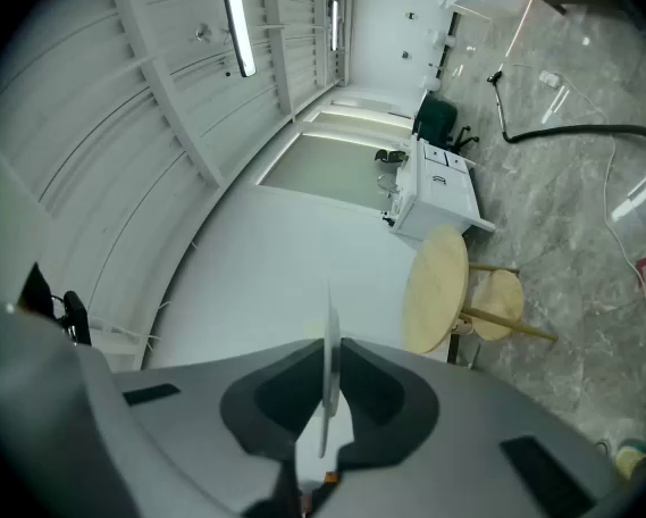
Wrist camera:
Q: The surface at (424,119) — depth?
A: 184.4 centimetres
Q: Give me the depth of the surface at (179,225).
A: 155.2 centimetres
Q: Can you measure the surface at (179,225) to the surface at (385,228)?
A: 214.5 centimetres
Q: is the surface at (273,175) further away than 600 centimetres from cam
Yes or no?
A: no
